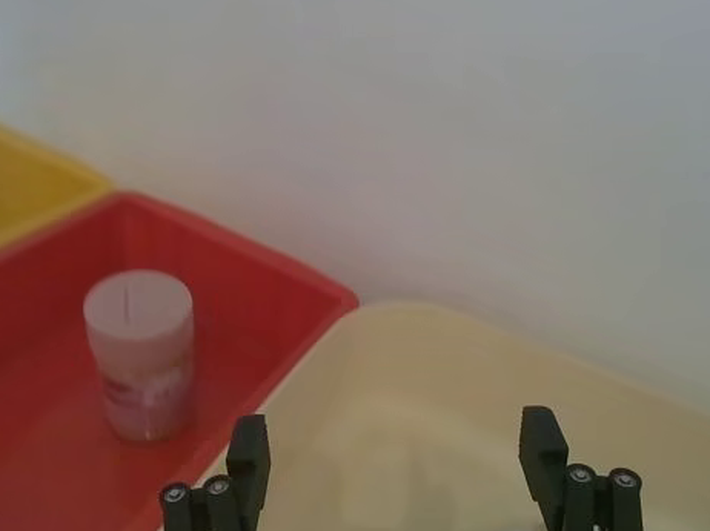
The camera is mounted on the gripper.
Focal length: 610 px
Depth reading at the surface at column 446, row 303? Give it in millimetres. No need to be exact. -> 410 mm.
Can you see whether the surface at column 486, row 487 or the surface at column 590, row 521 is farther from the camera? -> The surface at column 486, row 487.
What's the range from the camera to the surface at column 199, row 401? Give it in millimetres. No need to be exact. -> 349 mm.
